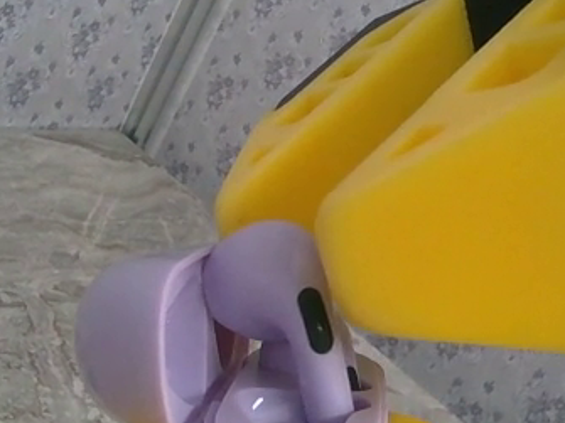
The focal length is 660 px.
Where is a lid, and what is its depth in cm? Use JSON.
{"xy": [156, 358], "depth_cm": 6.7}
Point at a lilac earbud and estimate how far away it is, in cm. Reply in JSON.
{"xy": [265, 282], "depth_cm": 7.7}
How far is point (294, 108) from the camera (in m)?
0.11
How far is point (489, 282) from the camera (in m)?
0.07
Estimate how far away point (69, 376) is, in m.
0.44
